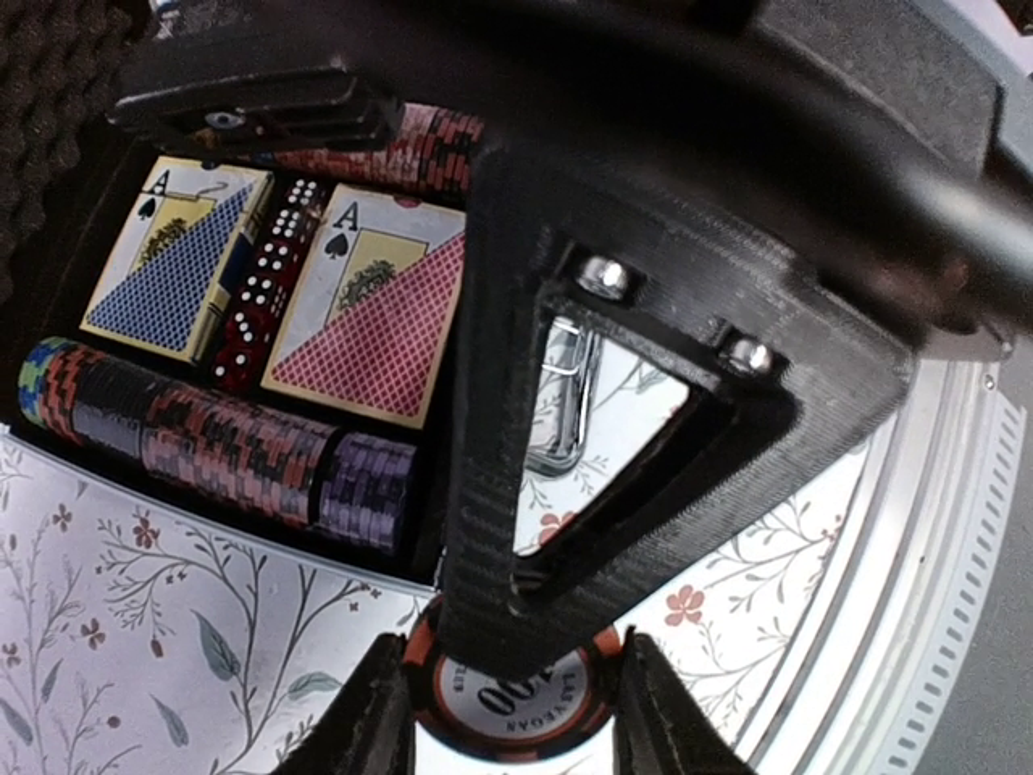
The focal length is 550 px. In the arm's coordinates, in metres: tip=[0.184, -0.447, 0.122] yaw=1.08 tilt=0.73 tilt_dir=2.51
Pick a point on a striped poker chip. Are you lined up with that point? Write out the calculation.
Striped poker chip: pixel (514, 722)
Going straight down, the gripper lands at: (513, 658)
Offset right in the picture ≈ -0.001 m
Offset up in the picture ≈ -0.012 m
Picture right, in the arm's axes = (cos(yaw), sin(yaw)) = (cos(1.08), sin(1.08)) = (0.471, 0.882)
Picture up, in the arm's axes = (-sin(yaw), cos(yaw)) = (-0.882, 0.471)
Move = offset right * picture right + offset up * picture up = -0.001 * (0.471, 0.882) + (-0.012) * (-0.882, 0.471) = (0.010, -0.007) m
New position = tip + move = (0.184, -0.447) + (0.010, -0.007) = (0.194, -0.454) m
Distance to move = sqrt(0.010^2 + (-0.007)^2) = 0.012 m
Lined up (within 0.02 m)? 0.012 < 0.02, so yes
